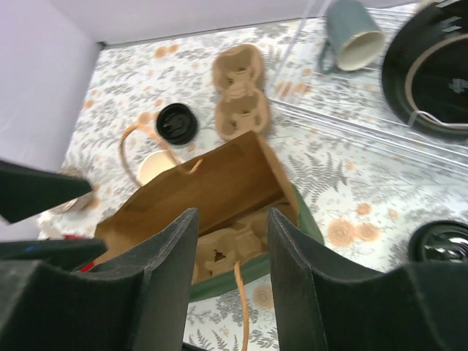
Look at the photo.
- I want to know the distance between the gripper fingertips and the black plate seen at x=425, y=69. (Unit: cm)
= 39.0
